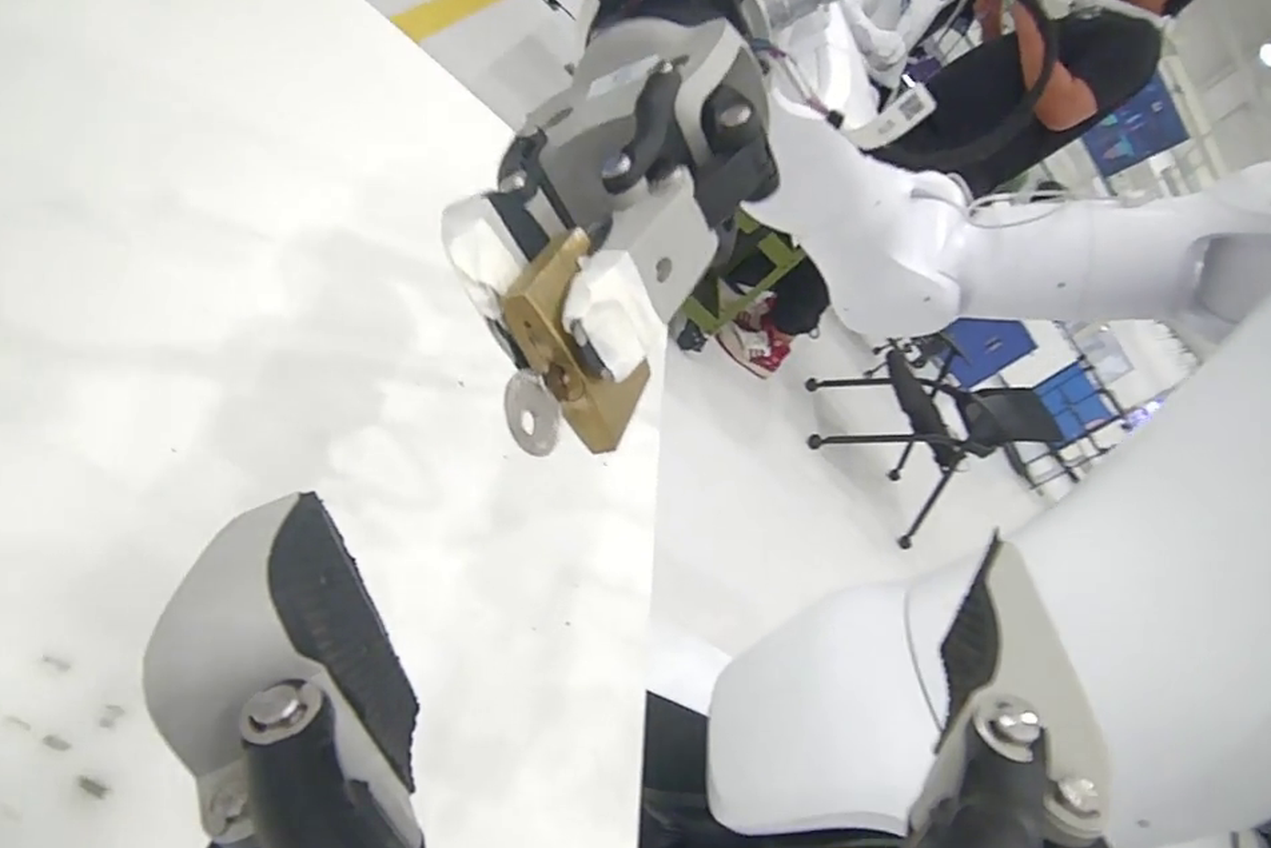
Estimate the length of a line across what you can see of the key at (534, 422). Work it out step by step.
Real size: about 1.8 cm
Endpoints: (523, 373), (543, 455)
Apparent size = sqrt((543 - 523)^2 + (455 - 373)^2) = 84 px
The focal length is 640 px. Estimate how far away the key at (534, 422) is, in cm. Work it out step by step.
Depth = focal length * real size / apparent size = 640 * 1.8 / 84 = 13.7 cm
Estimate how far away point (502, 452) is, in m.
0.434
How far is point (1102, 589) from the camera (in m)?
0.350
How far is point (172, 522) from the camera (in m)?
0.265
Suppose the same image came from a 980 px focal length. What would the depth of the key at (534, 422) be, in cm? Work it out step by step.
Depth = focal length * real size / apparent size = 980 * 1.8 / 84 = 21.0 cm
